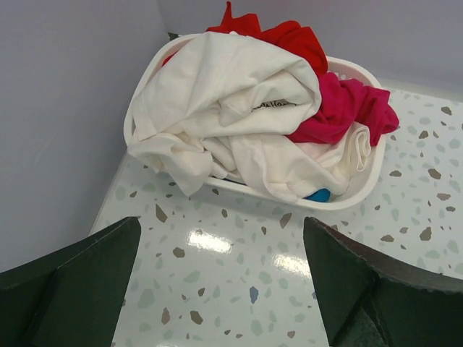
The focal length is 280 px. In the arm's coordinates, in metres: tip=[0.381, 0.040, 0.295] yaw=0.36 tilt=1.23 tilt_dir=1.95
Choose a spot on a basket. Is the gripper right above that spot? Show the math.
Basket: pixel (362, 183)
Going straight down, the gripper lands at: (237, 266)
Gap right in the picture: about 0.165 m
Gap up in the picture: about 0.094 m
Picture right, in the arm's axes = (cos(yaw), sin(yaw)) = (cos(0.36), sin(0.36)) = (0.936, 0.352)
Picture up, in the arm's axes = (-sin(yaw), cos(yaw)) = (-0.352, 0.936)
Move = gap right * picture right + gap up * picture up = 0.165 * (0.936, 0.352) + 0.094 * (-0.352, 0.936) = (0.121, 0.146) m
New position = tip + move = (0.381, 0.040) + (0.121, 0.146) = (0.502, 0.186) m
Distance to move = sqrt(0.121^2 + 0.146^2) = 0.190 m
Lined up (within 0.02 m)? 0.190 >= 0.02, so no
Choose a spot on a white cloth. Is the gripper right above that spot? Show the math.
White cloth: pixel (222, 88)
Going straight down, the gripper lands at: (237, 266)
Gap right in the picture: about -0.010 m
Gap up in the picture: about 0.172 m
Picture right, in the arm's axes = (cos(yaw), sin(yaw)) = (cos(0.36), sin(0.36)) = (0.936, 0.352)
Picture up, in the arm's axes = (-sin(yaw), cos(yaw)) = (-0.352, 0.936)
Move = gap right * picture right + gap up * picture up = -0.010 * (0.936, 0.352) + 0.172 * (-0.352, 0.936) = (-0.070, 0.157) m
New position = tip + move = (0.381, 0.040) + (-0.070, 0.157) = (0.311, 0.197) m
Distance to move = sqrt((-0.070)^2 + 0.157^2) = 0.172 m
Lined up (within 0.02 m)? 0.172 >= 0.02, so no
